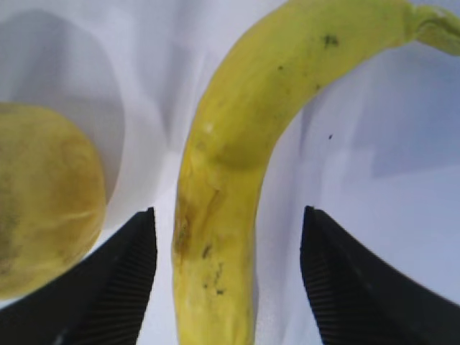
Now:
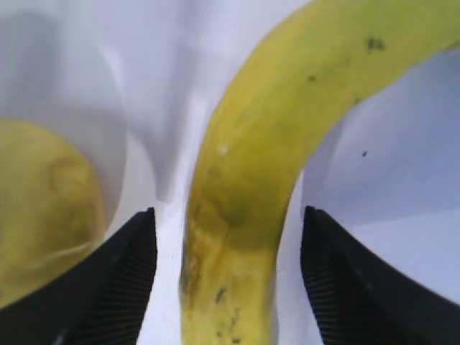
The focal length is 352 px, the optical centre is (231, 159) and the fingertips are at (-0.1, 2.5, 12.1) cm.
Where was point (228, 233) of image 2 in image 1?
[213, 198]
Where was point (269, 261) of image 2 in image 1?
[249, 223]
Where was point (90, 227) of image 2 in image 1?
[94, 196]
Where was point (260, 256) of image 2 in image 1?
[240, 217]
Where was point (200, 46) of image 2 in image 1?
[189, 43]
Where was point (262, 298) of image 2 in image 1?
[242, 254]
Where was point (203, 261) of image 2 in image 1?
[192, 223]
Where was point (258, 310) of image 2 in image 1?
[239, 265]
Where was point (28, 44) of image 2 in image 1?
[36, 41]
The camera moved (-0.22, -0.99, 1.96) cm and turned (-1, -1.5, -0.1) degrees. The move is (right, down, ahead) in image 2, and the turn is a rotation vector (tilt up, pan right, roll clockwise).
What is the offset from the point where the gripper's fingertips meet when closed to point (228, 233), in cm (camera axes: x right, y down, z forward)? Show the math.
Match in image 1: (213, 198)
Lens distortion: small
Without the rotation = (213, 198) rotated by (1, 1.5, 0.1) degrees = (222, 192)
Shift in y = 192 - 233 = -41 px
Pixels from centre = 192 - 159 = 33 px
Depth = (focal length * move down - pixels from centre * move ahead) / shift = (352 * (-0.99) - 33 * 1.96) / (-41) = (-348.48 - 64.68) / (-41) = -413.16 / (-41) = 10.1 cm
Right of the camera = (x - centre x) * depth / focal length = (228 - 231) * 10.1 / 352 = -0.1 cm
Down from the camera = (y - centre y) * depth / focal length = (233 - 159) * 10.1 / 352 = 2.1 cm
Offset = (right, down, depth) - fingertips = (-0.1, 2.1, 10.1) - (-0.1, 2.5, 12.1) = (0.0, -0.4, -2.0) cm
If I closed now, would that point be between the fingertips? maybe
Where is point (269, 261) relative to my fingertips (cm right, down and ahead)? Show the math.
Match in image 1: (249, 223)
Lens distortion: small
Without the rotation = (249, 223) rotated by (1, 1.5, 0.1) degrees = (258, 217)
Shift in y = 217 - 261 = -44 px
Pixels from centre = 217 - 159 = 58 px
Depth = (focal length * move down - pixels from centre * move ahead) / shift = (352 * (-0.99) - 58 * 1.96) / (-44) = (-348.48 - 113.68) / (-44) = -462.16 / (-44) = 10.5 cm
Right of the camera = (x - centre x) * depth / focal length = (269 - 231) * 10.5 / 352 = 1.1 cm
Down from the camera = (y - centre y) * depth / focal length = (261 - 159) * 10.5 / 352 = 3.0 cm
Offset = (right, down, depth) - fingertips = (1.1, 3.0, 10.5) - (-0.1, 2.5, 12.1) = (1.2, 0.5, -1.6) cm
If I closed now, would that point be between the fingertips? yes
